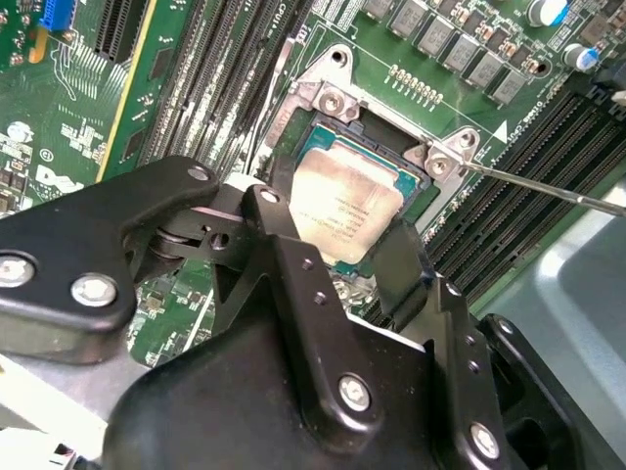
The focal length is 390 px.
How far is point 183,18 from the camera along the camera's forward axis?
11.9 centimetres

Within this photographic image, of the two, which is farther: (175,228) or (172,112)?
(172,112)

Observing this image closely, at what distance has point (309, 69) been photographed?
132 millimetres

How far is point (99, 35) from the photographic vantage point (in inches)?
4.78

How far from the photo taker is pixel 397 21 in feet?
0.401

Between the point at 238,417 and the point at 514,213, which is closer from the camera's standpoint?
the point at 238,417

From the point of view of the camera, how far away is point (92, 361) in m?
0.061

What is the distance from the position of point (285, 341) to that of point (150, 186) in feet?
0.161

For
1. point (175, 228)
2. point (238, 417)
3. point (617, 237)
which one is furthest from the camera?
point (617, 237)

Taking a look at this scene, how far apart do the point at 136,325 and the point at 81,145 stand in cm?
9.6

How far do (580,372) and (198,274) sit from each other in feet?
0.517

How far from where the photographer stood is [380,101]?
137mm

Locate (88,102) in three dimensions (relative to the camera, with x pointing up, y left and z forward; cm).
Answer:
(4.8, 8.2, 14.1)

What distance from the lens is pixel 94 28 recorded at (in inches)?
5.05

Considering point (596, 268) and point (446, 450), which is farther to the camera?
point (596, 268)

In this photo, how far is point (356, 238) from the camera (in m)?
0.159

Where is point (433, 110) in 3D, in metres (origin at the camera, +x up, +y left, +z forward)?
(0.044, -0.044, 0.138)

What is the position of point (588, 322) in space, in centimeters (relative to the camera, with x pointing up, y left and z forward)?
(-3.3, -10.2, 14.2)

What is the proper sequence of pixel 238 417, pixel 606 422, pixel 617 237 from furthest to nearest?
pixel 617 237 > pixel 606 422 > pixel 238 417

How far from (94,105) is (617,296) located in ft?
0.662

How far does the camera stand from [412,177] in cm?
14.8

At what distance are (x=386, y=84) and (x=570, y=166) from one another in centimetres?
7.8

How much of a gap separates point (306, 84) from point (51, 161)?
0.107 m
